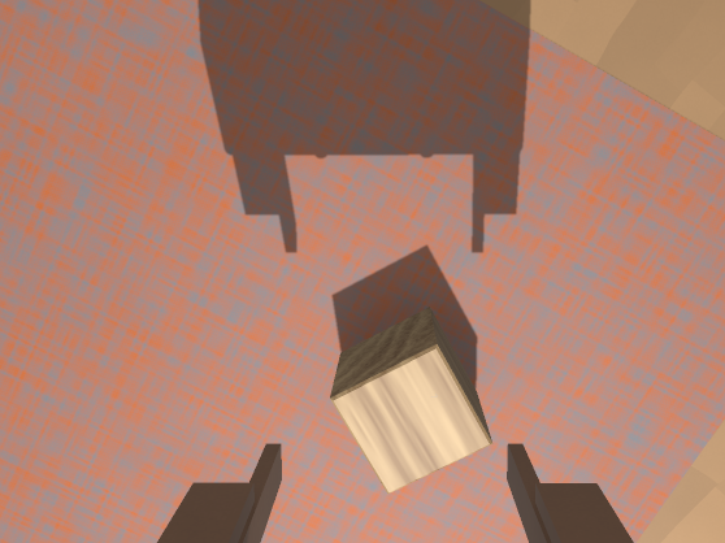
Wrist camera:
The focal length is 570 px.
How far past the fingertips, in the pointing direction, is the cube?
3.4 cm
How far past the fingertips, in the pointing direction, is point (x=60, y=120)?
7.2 cm
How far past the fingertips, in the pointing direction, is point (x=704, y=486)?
7.9 cm
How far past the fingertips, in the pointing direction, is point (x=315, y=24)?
7.0 cm
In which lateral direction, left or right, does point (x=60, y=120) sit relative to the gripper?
left
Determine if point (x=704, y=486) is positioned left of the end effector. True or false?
false
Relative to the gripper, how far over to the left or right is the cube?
right: 0.5 cm
